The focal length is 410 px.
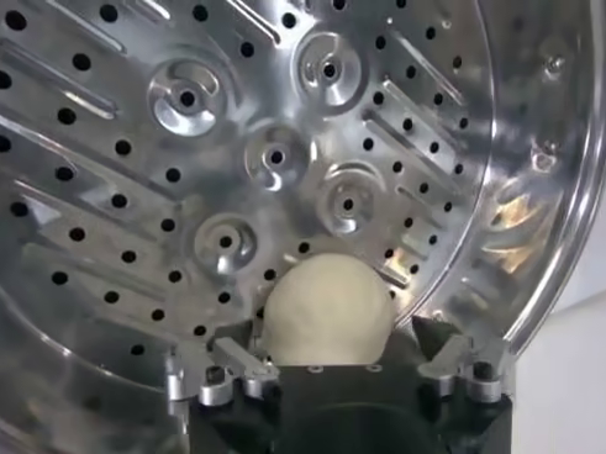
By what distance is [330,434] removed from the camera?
0.13m

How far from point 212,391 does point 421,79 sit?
0.19 meters

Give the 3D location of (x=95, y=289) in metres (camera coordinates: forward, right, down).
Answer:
(0.199, -0.100, 0.030)

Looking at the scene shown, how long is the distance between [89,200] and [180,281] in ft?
0.19

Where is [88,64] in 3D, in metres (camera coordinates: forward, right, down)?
(0.172, -0.089, -0.068)

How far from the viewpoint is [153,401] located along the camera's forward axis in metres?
0.24

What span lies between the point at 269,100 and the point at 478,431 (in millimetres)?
167

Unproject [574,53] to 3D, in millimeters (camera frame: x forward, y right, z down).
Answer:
(190, 130, -83)

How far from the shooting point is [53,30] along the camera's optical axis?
0.16 meters

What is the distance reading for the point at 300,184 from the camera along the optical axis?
0.727 feet

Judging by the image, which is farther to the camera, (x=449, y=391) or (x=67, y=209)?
(x=67, y=209)

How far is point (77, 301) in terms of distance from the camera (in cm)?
19.6

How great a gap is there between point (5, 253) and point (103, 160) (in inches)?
2.23

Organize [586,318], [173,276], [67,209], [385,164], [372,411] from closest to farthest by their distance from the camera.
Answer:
[372,411], [67,209], [173,276], [385,164], [586,318]

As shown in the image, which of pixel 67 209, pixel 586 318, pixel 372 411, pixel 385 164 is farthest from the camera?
pixel 586 318

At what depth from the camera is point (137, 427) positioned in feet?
0.75

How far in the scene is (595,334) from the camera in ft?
1.69

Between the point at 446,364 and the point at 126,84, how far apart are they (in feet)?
0.59

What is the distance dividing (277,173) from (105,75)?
89 mm

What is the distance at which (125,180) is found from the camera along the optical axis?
0.19 meters

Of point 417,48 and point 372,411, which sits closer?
point 372,411

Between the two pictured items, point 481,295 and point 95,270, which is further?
point 481,295

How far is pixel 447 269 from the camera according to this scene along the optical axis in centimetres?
26.8
